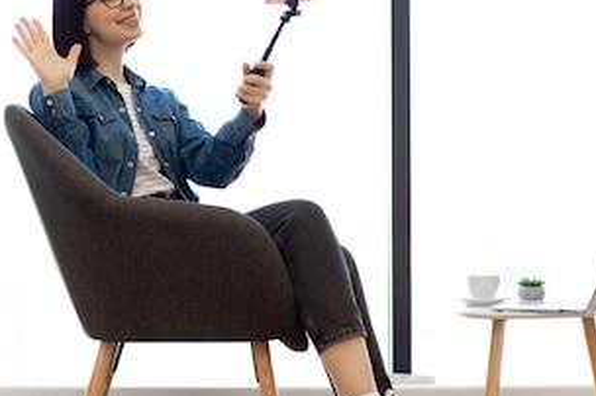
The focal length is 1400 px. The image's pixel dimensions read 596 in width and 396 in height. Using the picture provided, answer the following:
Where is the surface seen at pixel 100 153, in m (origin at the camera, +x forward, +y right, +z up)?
(2.81, -0.40, 0.09)

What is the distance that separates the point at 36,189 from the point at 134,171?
0.86 ft

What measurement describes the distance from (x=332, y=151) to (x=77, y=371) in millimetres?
797

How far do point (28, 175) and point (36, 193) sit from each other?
4cm

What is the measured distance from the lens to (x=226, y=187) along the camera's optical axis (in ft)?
10.00

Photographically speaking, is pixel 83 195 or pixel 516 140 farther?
pixel 516 140

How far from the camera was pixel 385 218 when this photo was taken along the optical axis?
3363mm

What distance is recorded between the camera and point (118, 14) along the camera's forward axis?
288cm

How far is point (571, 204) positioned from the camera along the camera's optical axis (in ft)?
11.1

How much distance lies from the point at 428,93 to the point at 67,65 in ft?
3.29

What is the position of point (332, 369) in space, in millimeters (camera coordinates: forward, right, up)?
(2628, 64, -318)

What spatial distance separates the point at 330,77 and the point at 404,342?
65cm

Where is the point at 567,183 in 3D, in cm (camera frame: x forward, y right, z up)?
(338, 65, 4)

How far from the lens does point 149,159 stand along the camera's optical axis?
9.50ft

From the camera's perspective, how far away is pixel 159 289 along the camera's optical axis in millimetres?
2624

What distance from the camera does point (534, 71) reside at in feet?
11.1

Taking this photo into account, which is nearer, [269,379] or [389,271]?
[269,379]

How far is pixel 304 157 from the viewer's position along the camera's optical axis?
11.0ft

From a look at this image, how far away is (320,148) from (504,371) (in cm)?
69

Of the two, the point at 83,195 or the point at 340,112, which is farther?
the point at 340,112

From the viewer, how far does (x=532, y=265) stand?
3.37 meters
